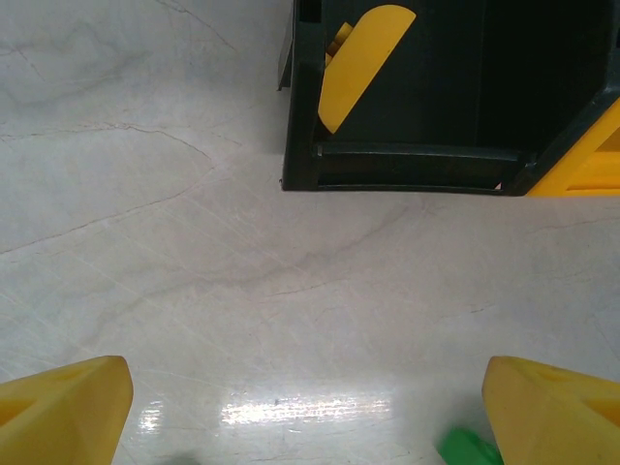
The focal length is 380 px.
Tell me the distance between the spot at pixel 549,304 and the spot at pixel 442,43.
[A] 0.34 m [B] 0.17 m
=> B
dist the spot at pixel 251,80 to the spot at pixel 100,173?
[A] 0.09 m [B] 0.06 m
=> A
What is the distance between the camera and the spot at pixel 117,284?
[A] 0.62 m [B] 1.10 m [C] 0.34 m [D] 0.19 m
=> D
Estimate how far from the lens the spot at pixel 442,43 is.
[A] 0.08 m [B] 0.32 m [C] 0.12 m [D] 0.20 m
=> D
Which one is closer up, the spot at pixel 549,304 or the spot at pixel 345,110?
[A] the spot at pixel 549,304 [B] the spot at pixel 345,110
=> B
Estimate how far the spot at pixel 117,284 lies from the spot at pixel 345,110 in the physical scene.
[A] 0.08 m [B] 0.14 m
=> B
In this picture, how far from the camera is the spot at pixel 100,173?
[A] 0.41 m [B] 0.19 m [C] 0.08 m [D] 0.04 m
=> B
